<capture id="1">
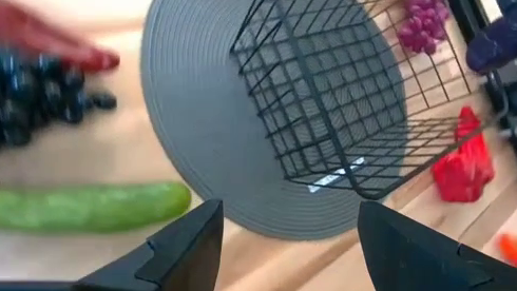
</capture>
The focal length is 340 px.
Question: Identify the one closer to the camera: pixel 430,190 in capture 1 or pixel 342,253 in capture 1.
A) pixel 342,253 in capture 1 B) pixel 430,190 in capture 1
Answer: A) pixel 342,253 in capture 1

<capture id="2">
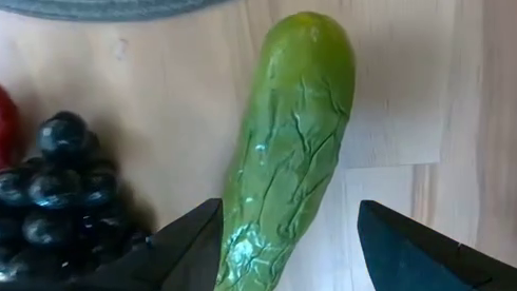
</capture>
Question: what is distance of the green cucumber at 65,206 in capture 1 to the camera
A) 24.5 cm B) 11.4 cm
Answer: A) 24.5 cm

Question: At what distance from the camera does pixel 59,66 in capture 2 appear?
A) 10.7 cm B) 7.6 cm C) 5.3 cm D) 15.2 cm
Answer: D) 15.2 cm

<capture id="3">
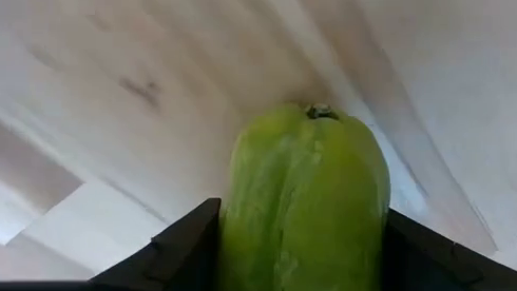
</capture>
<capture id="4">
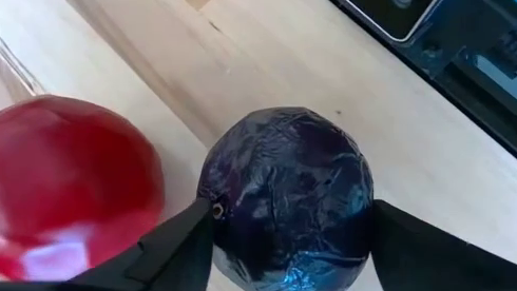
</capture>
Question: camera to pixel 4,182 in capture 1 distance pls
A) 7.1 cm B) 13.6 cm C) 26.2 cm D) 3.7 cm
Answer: C) 26.2 cm

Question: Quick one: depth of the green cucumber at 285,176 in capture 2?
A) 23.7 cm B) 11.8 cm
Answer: B) 11.8 cm

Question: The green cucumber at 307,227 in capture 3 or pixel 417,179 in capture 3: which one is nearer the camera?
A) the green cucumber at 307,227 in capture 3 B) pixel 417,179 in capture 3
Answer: A) the green cucumber at 307,227 in capture 3

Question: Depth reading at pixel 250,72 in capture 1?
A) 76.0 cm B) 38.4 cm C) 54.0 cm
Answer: B) 38.4 cm

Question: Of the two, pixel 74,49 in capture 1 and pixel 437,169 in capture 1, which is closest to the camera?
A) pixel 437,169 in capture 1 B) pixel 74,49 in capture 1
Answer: B) pixel 74,49 in capture 1

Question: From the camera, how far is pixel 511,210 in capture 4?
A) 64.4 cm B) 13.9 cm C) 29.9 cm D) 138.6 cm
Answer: B) 13.9 cm

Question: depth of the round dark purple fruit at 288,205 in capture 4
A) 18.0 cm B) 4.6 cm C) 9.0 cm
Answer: C) 9.0 cm

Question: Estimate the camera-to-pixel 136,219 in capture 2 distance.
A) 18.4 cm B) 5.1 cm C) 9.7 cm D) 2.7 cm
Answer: A) 18.4 cm

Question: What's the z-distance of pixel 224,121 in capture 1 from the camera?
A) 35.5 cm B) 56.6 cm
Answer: A) 35.5 cm

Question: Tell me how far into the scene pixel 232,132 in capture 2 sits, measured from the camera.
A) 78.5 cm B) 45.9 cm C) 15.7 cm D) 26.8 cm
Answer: C) 15.7 cm

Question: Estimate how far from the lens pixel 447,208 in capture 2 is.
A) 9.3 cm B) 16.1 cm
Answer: B) 16.1 cm

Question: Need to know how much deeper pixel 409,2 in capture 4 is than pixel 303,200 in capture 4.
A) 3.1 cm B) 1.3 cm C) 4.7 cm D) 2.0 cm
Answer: A) 3.1 cm

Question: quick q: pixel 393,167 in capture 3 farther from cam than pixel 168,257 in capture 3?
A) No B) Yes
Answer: B) Yes

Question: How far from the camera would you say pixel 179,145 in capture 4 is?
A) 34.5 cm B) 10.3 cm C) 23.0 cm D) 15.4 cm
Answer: D) 15.4 cm

